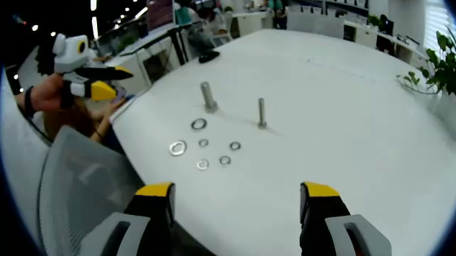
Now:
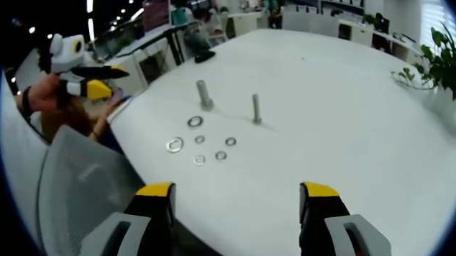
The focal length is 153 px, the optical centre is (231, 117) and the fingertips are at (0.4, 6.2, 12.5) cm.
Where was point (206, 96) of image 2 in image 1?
[210, 98]
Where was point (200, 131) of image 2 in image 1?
[204, 134]
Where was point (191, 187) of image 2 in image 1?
[193, 189]
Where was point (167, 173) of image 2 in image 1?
[169, 176]
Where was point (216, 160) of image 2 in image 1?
[220, 164]
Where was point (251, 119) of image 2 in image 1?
[256, 122]
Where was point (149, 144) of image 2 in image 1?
[152, 147]
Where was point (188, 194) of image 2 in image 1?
[190, 196]
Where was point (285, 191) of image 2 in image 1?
[288, 196]
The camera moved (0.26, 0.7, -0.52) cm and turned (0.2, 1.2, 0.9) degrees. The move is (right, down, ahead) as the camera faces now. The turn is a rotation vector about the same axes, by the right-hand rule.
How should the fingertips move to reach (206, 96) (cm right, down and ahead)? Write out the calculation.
Same point in image 1: (210, 98)
Lens distortion: small
Without the rotation = (210, 98) rotated by (-0.2, -1.2, -0.9) degrees = (206, 99)
Disparity in y = 99 - 96 = 3 px, too small to triangulate
Depth by eye ~ 33.0 cm
Right of the camera ~ -5.6 cm
Down from the camera ~ -4.8 cm
Offset = (right, down, depth) - fingertips = (-5.6, -4.8, 33.0) - (0.4, 6.2, 12.5) = (-6.0, -11.0, 20.5) cm
If I closed now, would that point be between the fingertips? no
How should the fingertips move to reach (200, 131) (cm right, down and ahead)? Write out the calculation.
Same point in image 1: (204, 134)
Lens distortion: small
Without the rotation = (204, 134) rotated by (-0.2, -1.2, -0.9) degrees = (201, 135)
Disparity in y = 135 - 131 = 4 px, too small to triangulate
Depth by eye ~ 29.8 cm
Right of the camera ~ -6.2 cm
Down from the camera ~ 2.7 cm
Offset = (right, down, depth) - fingertips = (-6.2, 2.7, 29.8) - (0.4, 6.2, 12.5) = (-6.6, -3.5, 17.3) cm
If I closed now, would that point be between the fingertips? no
